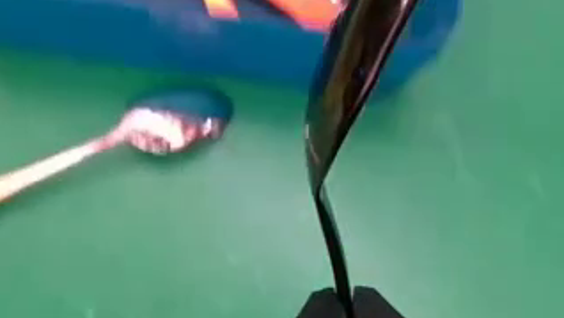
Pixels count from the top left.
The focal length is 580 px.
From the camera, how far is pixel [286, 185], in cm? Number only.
29.0
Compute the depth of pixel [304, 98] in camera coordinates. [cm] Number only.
30.7
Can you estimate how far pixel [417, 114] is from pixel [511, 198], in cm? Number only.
6.4
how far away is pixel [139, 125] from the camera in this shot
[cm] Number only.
28.9
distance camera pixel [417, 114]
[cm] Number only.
30.5
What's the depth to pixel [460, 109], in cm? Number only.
30.7
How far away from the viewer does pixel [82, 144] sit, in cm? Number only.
29.2
